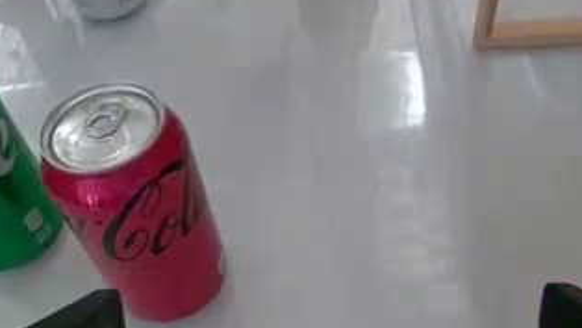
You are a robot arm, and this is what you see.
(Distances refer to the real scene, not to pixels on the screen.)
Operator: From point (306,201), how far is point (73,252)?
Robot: 15 cm
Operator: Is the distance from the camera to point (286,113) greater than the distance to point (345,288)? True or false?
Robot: True
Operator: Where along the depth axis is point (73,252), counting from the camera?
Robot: 36 cm
